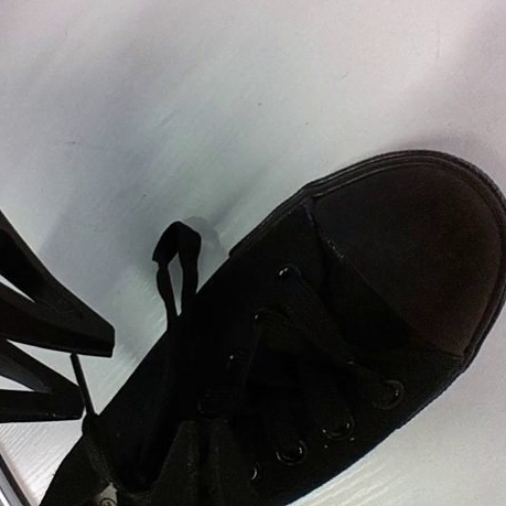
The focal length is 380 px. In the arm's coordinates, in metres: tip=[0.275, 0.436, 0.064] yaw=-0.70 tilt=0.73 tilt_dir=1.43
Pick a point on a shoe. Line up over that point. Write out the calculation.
Shoe: at (412, 241)
Spot straight below the gripper: (214, 432)
Offset right in the image ≈ 0.053 m
Offset up in the image ≈ 0.051 m
Image right, in the arm's axes = (cos(yaw), sin(yaw)) = (cos(-0.70), sin(-0.70)) = (0.765, -0.644)
Image up, in the arm's axes = (-sin(yaw), cos(yaw)) = (0.644, 0.765)
Move = offset right * image right + offset up * image up = 0.053 * (0.765, -0.644) + 0.051 * (0.644, 0.765) = (0.073, 0.005) m
New position = tip + move = (0.275, 0.436) + (0.073, 0.005) = (0.348, 0.441) m
Distance to move = sqrt(0.073^2 + 0.005^2) = 0.073 m
Lined up before the move (within 0.02 m)? 0.073 >= 0.02, so no
